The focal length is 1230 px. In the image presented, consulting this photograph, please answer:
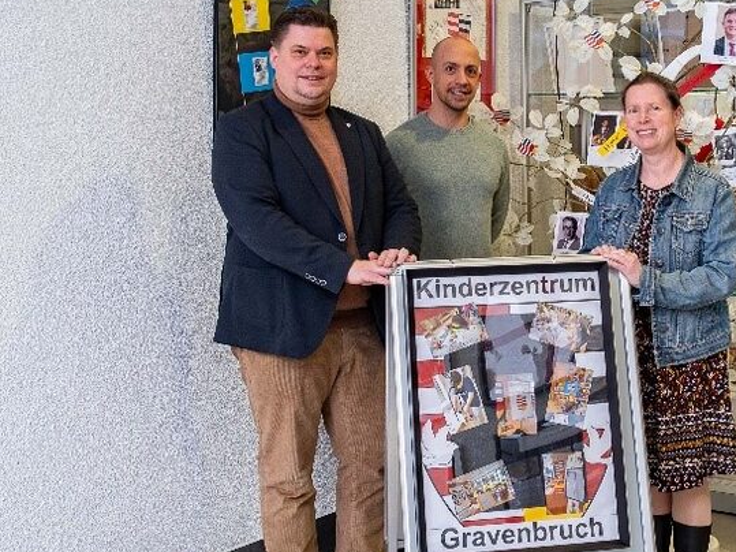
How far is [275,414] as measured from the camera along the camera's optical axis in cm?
312

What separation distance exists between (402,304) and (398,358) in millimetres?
125

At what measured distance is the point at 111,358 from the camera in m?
3.20

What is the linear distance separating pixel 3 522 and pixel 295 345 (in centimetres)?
80

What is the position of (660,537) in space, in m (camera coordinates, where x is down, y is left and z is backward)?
(0.67, -0.75, -3.13)

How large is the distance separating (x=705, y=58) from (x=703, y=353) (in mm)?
1228

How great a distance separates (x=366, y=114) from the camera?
390 cm

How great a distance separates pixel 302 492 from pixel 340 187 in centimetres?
78

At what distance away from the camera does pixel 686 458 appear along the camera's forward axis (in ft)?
9.75

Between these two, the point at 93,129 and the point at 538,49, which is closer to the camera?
the point at 93,129

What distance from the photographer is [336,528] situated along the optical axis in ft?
11.8

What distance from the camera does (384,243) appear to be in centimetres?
326

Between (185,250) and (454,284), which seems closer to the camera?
(454,284)

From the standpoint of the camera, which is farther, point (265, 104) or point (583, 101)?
point (583, 101)

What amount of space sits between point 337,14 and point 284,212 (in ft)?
3.18

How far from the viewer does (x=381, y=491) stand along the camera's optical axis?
3374mm

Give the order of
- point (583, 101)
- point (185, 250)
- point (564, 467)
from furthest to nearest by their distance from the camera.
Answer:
point (583, 101) → point (185, 250) → point (564, 467)

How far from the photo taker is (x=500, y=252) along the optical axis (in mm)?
4109

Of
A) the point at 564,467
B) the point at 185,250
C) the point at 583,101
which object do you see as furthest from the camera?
the point at 583,101

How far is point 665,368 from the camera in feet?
9.76

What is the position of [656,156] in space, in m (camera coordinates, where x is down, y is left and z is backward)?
(-0.29, -0.71, -2.98)

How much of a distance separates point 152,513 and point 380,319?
81 centimetres

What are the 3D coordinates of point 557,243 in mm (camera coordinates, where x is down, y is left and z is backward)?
(-106, -628, -4029)
